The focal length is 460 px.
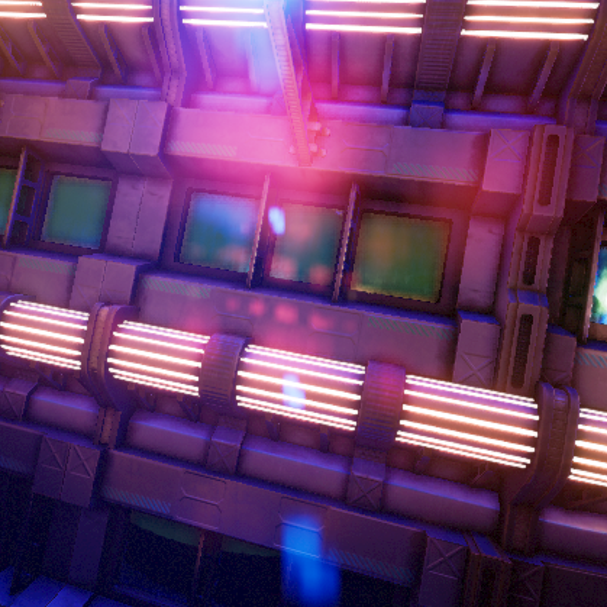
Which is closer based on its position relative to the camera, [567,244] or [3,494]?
[567,244]

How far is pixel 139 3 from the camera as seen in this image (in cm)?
592

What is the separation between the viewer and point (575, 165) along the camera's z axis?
5.29m

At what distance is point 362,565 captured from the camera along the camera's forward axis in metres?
5.49

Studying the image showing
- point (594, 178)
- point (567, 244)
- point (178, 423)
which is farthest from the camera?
point (178, 423)

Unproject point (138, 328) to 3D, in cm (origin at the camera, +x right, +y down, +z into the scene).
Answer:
(-204, 30, 563)

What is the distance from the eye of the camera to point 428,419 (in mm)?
4972

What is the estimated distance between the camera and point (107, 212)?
6.90m

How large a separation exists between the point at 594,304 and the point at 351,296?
3098 mm

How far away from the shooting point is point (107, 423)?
615cm

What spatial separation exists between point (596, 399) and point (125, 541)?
21.1 ft

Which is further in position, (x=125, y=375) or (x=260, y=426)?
(x=260, y=426)

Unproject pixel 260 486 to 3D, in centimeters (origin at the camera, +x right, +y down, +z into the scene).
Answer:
(-55, 227, 580)

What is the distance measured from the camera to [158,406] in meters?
6.49

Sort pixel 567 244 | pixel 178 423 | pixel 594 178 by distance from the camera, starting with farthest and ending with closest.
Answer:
pixel 178 423
pixel 567 244
pixel 594 178

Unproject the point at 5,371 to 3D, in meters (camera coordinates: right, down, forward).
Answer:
(-4.57, 1.04, 6.90)

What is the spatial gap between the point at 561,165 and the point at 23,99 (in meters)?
7.30

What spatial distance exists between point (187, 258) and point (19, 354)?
2.57m

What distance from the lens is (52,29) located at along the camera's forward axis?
6512 millimetres

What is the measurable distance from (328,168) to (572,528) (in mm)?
5087

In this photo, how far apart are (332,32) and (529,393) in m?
4.82

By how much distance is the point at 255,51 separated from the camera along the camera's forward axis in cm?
615

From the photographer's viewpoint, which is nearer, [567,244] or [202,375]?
[202,375]
